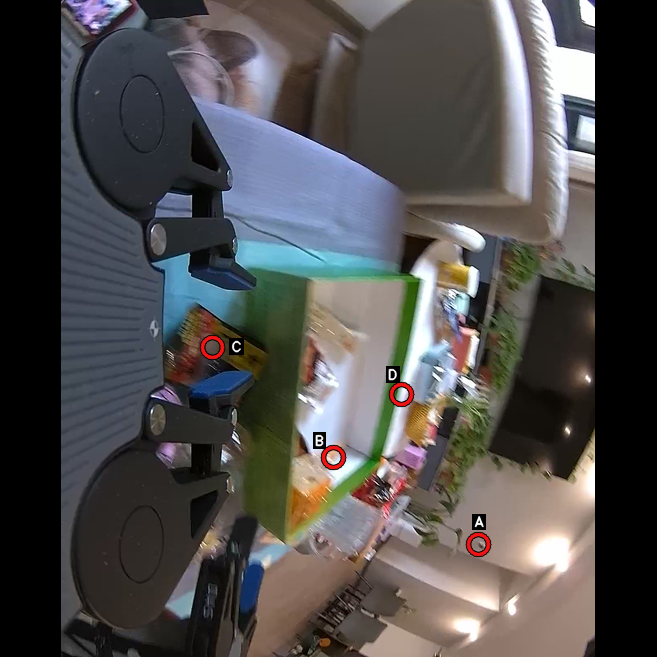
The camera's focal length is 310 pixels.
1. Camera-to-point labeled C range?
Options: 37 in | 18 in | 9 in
9 in
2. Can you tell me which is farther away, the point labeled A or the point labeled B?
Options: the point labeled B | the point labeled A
the point labeled A
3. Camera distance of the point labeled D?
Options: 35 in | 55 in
35 in
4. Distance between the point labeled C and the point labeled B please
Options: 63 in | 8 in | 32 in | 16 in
8 in
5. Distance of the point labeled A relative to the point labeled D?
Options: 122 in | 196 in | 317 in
122 in
